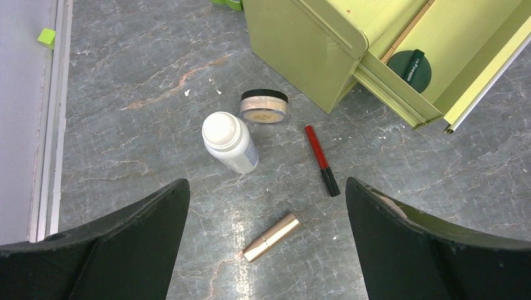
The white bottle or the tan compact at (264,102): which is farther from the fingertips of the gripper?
the tan compact
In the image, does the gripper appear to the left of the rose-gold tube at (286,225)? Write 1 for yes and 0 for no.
1
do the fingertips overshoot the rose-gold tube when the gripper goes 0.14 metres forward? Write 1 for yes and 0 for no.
1
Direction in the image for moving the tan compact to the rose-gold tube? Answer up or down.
down
